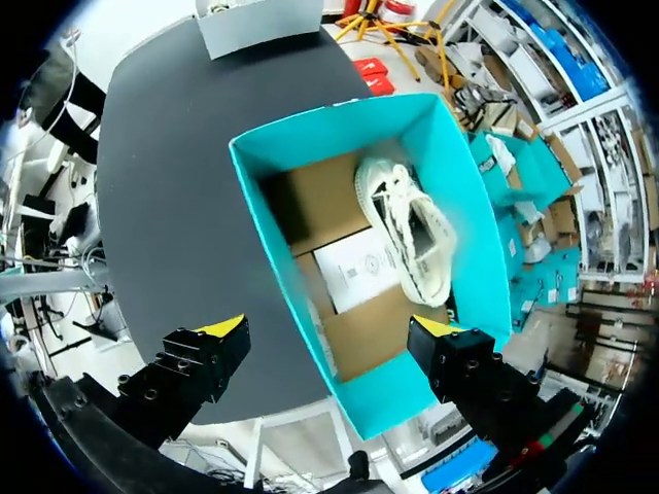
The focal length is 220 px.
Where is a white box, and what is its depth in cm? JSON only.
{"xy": [357, 267], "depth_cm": 36.1}
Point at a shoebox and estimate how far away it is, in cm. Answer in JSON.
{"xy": [296, 164], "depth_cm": 32.4}
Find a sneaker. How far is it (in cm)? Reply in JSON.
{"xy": [406, 216], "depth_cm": 28.1}
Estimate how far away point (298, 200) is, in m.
0.346
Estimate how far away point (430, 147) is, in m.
0.294
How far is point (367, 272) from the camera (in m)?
0.363
